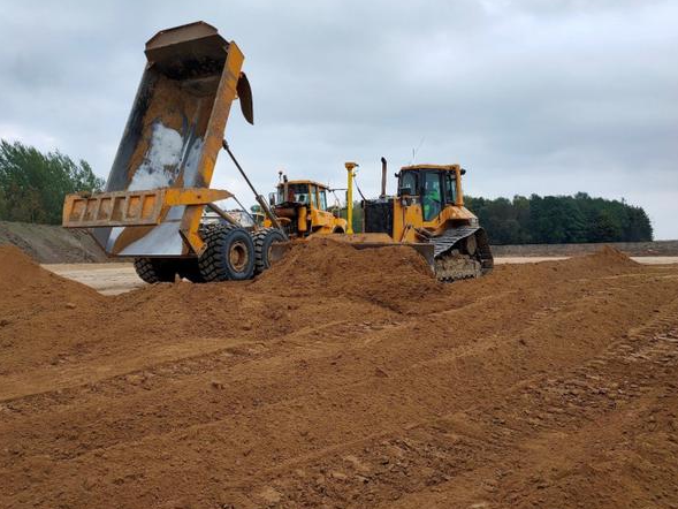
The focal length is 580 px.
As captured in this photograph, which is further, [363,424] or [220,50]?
[220,50]

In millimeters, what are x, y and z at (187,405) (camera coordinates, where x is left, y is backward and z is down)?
(899, -3387, 895)

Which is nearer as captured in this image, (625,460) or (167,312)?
(625,460)

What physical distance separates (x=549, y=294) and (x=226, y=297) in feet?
12.4

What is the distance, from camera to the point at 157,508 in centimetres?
235

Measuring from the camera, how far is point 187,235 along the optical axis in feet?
25.7

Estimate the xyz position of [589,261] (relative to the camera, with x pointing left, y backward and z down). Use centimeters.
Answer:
(-487, -1137, 15)

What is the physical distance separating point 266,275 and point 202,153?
7.00ft

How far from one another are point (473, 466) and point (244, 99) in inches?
304

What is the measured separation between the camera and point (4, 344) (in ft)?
15.3

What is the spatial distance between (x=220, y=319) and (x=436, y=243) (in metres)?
6.18

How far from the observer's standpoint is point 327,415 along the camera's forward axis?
11.0 ft

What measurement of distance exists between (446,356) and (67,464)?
9.39 feet

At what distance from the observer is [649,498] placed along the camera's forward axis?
2.51 meters

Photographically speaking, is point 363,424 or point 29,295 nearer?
point 363,424

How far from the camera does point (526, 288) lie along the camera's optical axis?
299 inches

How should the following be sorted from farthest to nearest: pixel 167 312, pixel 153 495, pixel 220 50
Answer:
pixel 220 50
pixel 167 312
pixel 153 495

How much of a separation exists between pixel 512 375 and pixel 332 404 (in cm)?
147

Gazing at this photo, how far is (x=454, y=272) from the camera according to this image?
11171 mm

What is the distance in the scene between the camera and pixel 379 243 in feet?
29.9

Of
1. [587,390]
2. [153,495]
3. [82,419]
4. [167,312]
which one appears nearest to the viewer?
[153,495]

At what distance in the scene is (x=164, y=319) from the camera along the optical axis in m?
5.36

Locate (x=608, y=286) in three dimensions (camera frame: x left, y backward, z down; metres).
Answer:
(-3.56, -7.75, 0.42)
